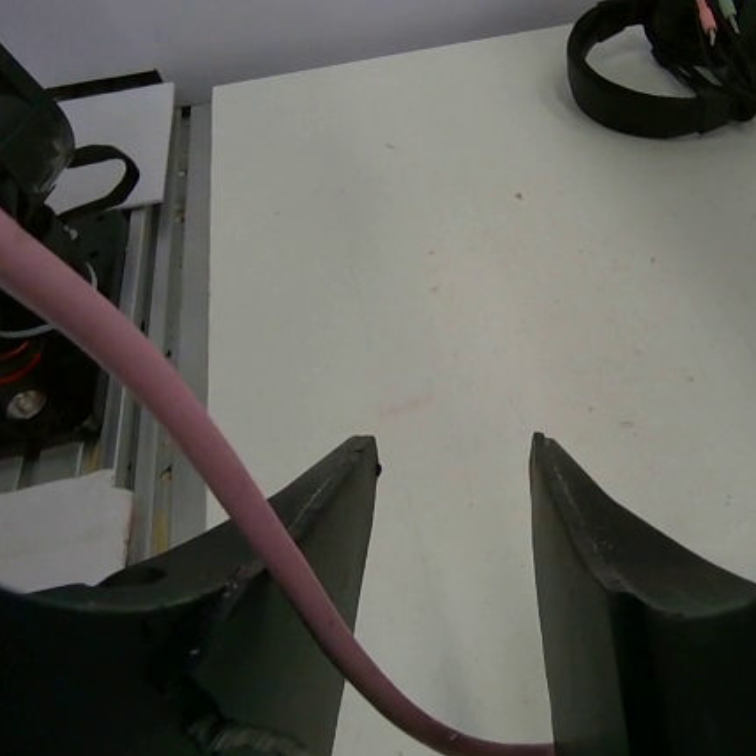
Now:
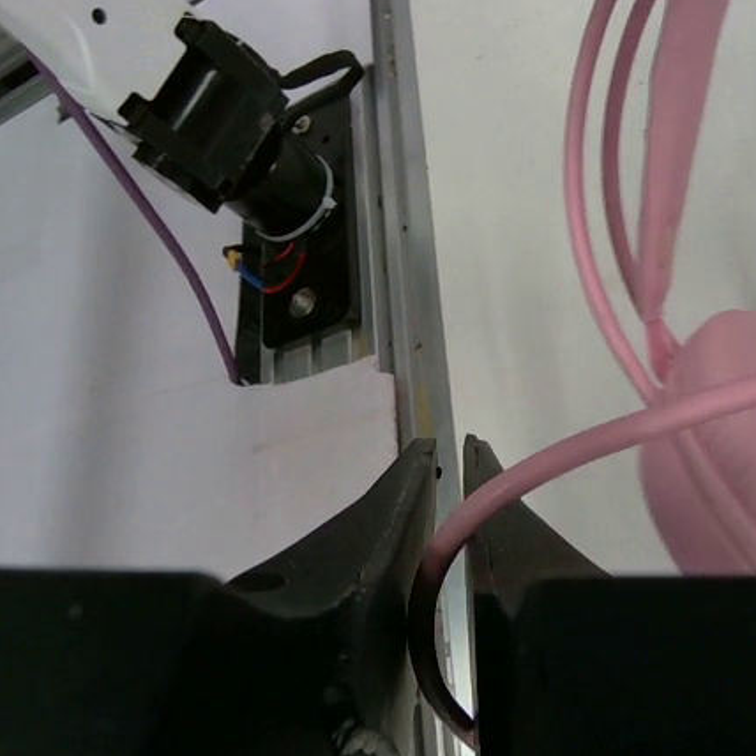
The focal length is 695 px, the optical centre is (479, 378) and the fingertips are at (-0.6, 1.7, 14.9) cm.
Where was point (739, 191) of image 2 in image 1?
[517, 342]
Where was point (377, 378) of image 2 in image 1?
[110, 494]
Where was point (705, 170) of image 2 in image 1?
[488, 324]
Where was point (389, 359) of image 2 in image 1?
[127, 481]
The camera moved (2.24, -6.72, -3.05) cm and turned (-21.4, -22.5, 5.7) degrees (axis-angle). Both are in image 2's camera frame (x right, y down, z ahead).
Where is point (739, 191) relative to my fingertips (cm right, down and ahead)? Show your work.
In image 1: (517, 342)
Lens distortion: small
With the camera's turn undone = (517, 342) rotated by (21.4, 22.5, -5.7) degrees = (816, 18)
Shift in y = 18 − 191 = -173 px
Pixels from centre = 18 − 378 = -360 px
Depth = (focal length × move down − pixels from centre × move ahead) / shift = (695 × (-6.72) − (-360) × (-3.05)) / (-173) = (-4670.4 − 1098) / (-173) = -5768.4 / (-173) = 33.3 cm
Right of the camera = (x − centre x) × depth / focal length = (739 − 479) × 33.3 / 695 = 12.5 cm
Down from the camera = (y − centre y) × depth / focal length = (191 − 378) × 33.3 / 695 = -9.0 cm
From the fingertips = (right, down, depth) − fingertips = (12.5, -9.0, 33.3) − (-0.6, 1.7, 14.9) = (13.1, -10.7, 18.4) cm
If I closed now, would that point be between the fingertips? no
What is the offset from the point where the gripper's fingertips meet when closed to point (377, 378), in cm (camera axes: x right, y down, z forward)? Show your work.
In image 1: (110, 494)
Lens distortion: small
With the camera's turn undone = (110, 494) rotated by (21.4, 22.5, -5.7) degrees = (413, 250)
Shift in y = 250 − 378 = -128 px
Pixels from centre = 250 − 378 = -128 px
Depth = (focal length × move down − pixels from centre × move ahead) / shift = (695 × (-6.72) − (-128) × (-3.05)) / (-128) = (-4670.4 − 390.4) / (-128) = -5060.8 / (-128) = 39.5 cm
Right of the camera = (x − centre x) × depth / focal length = (377 − 479) × 39.5 / 695 = -5.8 cm
Down from the camera = (y − centre y) × depth / focal length = (378 − 378) × 39.5 / 695 = 0.0 cm
From the fingertips = (right, down, depth) − fingertips = (-5.8, 0.0, 39.5) − (-0.6, 1.7, 14.9) = (-5.2, -1.7, 24.6) cm
If I closed now, would that point be between the fingertips? no
